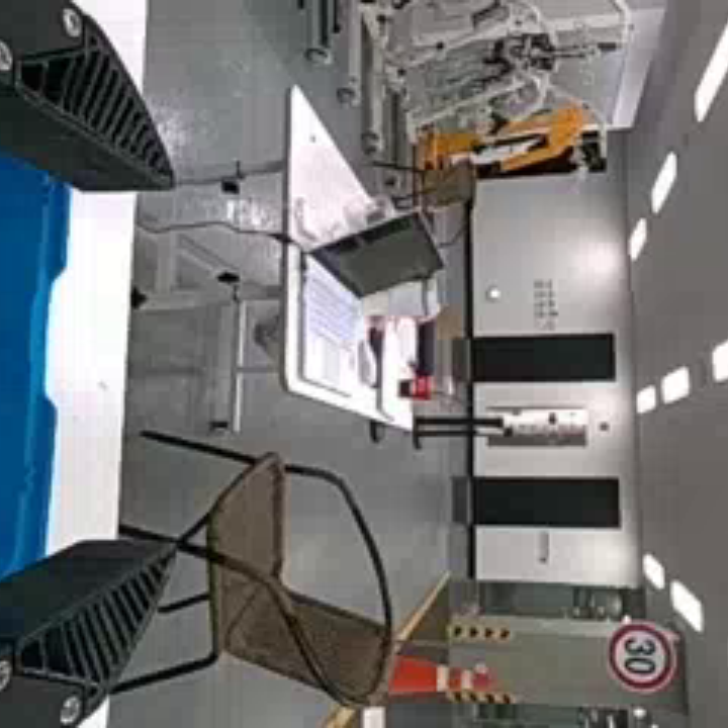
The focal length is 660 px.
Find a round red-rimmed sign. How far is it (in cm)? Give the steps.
Pixel: (644, 644)
Edges: (611, 658), (674, 658)
Span in the image = 674 - 611 = 63 px
Physical span ~ 42.7 cm
Distance = focal length * physical span / span in the image = 660 * 42.7 / 63 = 447.3 cm
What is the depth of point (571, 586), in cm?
963.5
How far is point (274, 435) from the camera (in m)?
3.034
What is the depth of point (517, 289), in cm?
879.5
